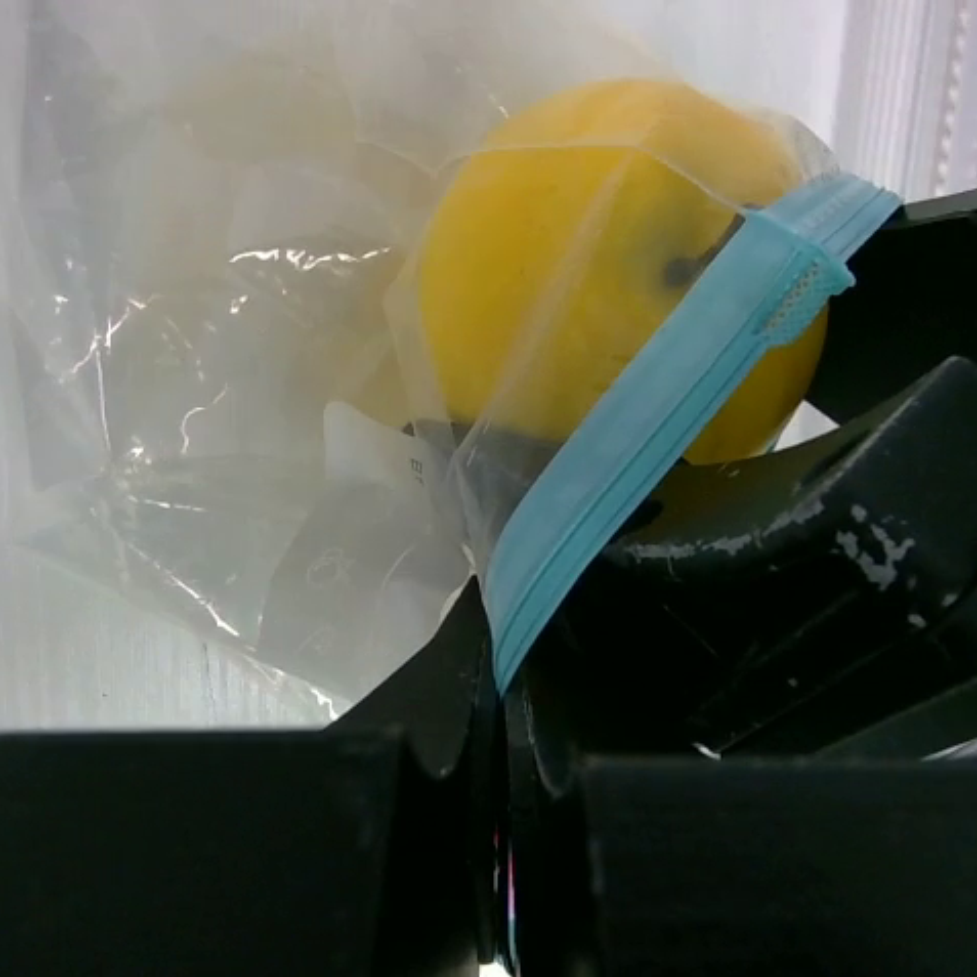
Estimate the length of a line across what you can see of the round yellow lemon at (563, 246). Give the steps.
Actual size: about 6.6 cm
Edges: (441, 382), (702, 94)
Size in pixels = sqrt((702 - 441)^2 + (382 - 94)^2) = 389 px
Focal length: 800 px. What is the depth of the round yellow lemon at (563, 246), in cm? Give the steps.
Distance = focal length * actual size / size in pixels = 800 * 6.6 / 389 = 13.6 cm
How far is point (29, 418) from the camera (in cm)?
14.0
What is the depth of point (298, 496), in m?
0.17
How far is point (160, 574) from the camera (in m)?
0.16
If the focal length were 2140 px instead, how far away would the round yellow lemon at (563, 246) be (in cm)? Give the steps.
Distance = focal length * actual size / size in pixels = 2140 * 6.6 / 389 = 36.3 cm
